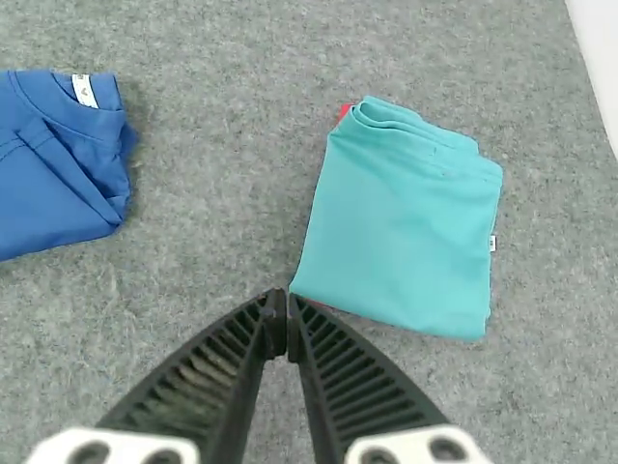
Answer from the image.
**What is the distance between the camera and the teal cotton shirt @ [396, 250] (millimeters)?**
Close to 317 millimeters.

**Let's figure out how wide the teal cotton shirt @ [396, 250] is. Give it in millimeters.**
My estimate is 135 millimeters.

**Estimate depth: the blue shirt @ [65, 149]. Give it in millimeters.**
About 285 millimeters.

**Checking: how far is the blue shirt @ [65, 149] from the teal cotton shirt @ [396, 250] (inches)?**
I'd say 9.2 inches.

